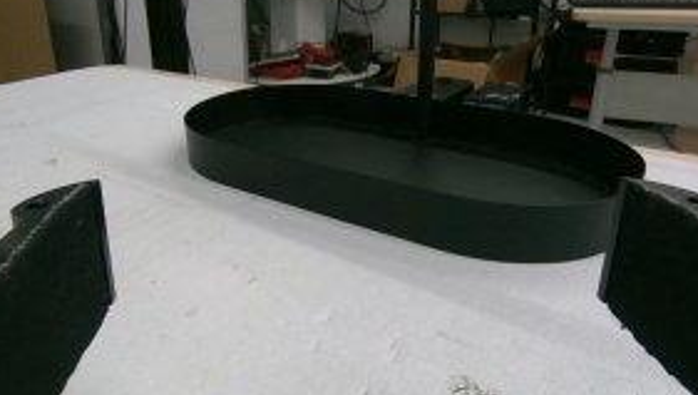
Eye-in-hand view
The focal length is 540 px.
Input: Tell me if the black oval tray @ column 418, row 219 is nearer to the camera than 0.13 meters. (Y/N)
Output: N
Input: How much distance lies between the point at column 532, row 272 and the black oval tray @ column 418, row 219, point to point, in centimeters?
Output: It comes to 5.6 centimeters.
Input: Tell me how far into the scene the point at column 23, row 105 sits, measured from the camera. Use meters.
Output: I'd say 0.511 meters.
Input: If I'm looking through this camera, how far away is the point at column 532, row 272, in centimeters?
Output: The depth is 25.2 centimeters.
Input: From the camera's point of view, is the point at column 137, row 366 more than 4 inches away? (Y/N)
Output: Y
